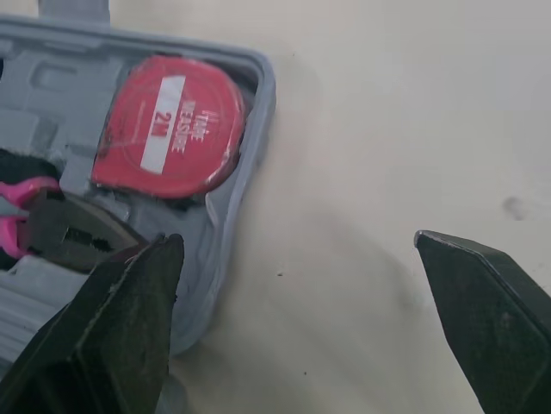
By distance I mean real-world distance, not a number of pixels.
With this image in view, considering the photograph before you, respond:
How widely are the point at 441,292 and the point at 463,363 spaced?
0.017 meters

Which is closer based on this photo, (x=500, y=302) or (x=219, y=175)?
(x=500, y=302)

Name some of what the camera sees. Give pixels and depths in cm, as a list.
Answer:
- red tape measure [168,129]: 13.1 cm

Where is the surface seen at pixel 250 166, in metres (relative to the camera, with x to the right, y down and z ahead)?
(-0.009, -0.016, 0.129)

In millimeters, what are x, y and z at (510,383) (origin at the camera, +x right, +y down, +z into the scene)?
(43, 31, 61)

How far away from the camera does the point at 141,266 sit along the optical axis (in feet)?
0.231

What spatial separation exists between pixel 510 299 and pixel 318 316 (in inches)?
3.04

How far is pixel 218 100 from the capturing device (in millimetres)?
131

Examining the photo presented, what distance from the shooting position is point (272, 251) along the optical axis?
13.7cm

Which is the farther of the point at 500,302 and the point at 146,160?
the point at 146,160

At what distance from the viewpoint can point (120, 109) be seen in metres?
0.135

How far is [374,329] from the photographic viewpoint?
0.408 ft

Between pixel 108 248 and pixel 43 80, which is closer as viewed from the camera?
pixel 108 248

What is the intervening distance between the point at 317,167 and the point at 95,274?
9.7 centimetres

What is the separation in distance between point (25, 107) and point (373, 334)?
0.586 feet

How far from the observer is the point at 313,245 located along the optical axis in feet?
0.444

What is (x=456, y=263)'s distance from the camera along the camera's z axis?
7.8cm

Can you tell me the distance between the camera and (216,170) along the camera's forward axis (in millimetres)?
125
